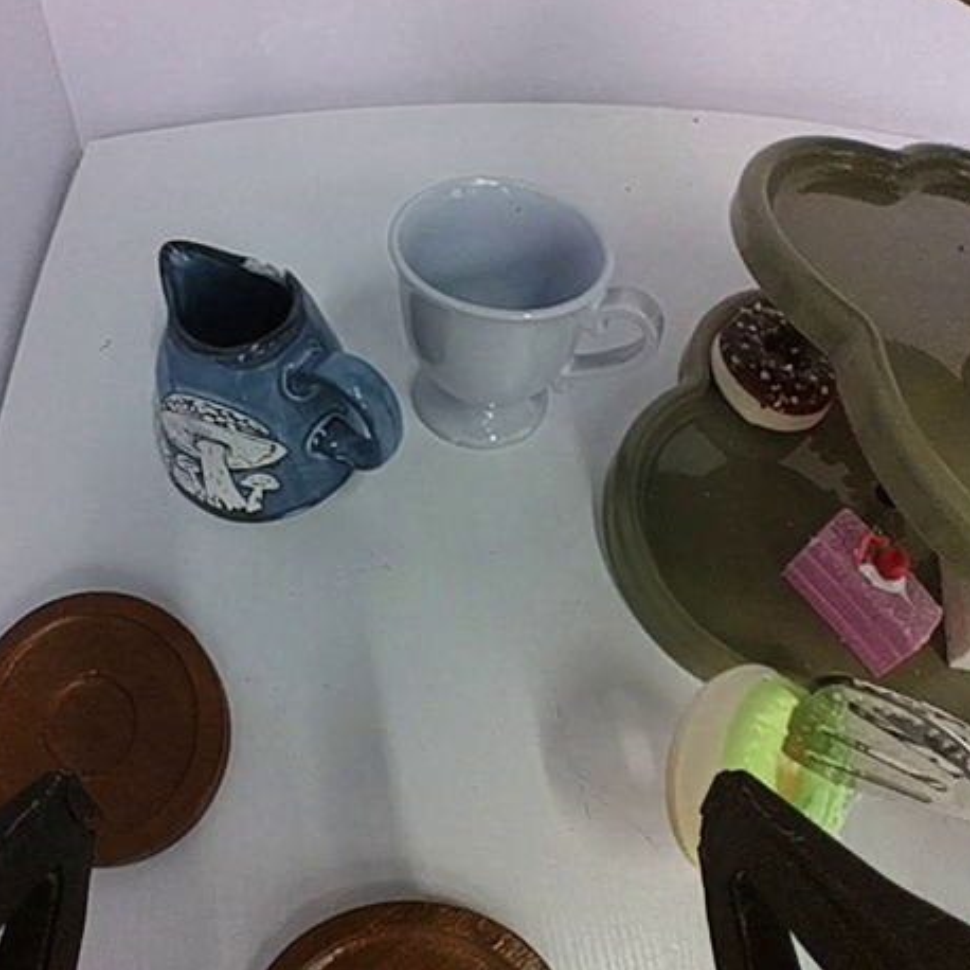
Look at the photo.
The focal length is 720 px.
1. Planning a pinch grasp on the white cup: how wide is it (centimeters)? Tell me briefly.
About 8.9 centimetres across.
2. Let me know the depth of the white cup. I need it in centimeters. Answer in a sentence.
Its depth is about 31.2 centimetres.
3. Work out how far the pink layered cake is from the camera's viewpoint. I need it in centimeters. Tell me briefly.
Roughly 24.9 centimetres.
